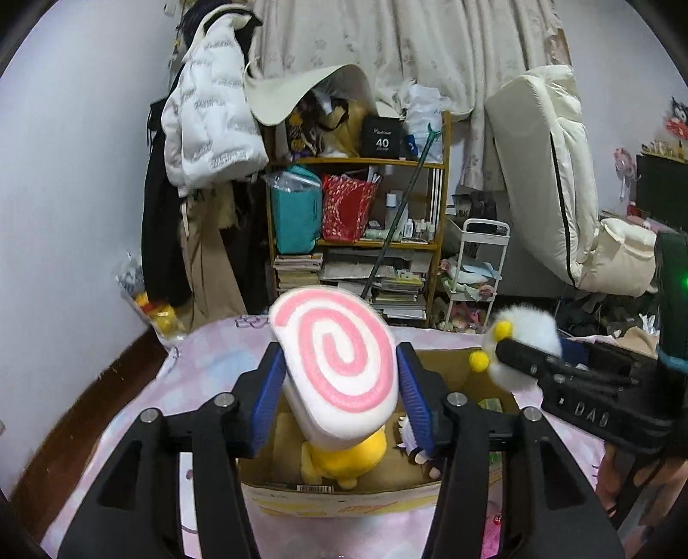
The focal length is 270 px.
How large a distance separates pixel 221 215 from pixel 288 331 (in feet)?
3.24

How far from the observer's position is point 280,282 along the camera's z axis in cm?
108.8

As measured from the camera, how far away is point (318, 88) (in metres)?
0.79

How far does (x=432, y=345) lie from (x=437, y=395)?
41.2 cm

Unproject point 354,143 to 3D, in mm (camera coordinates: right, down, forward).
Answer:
(56, -529, 931)

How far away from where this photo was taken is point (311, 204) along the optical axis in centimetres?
93.6

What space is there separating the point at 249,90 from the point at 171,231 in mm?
566

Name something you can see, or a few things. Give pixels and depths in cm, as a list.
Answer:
- yellow plush [344,460]: 20.3 cm
- cluttered wooden shelf [357,207]: 97.4 cm
- small white cart [473,275]: 91.1 cm
- cream mattress [546,172]: 58.5 cm
- pink spiral [335,361]: 11.0 cm
- open cardboard box [344,495]: 13.1 cm

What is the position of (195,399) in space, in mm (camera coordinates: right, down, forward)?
(-216, 179, 326)

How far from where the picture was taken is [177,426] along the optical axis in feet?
0.21

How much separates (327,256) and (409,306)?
16.86 inches

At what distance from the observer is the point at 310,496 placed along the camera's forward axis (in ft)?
0.43

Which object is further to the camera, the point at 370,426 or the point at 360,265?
the point at 360,265

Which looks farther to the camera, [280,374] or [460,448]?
[280,374]

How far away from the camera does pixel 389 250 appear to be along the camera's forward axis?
3.590 ft

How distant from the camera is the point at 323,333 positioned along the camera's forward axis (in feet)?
0.39

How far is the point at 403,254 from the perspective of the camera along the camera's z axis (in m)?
1.10

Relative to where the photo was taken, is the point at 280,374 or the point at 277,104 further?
the point at 277,104
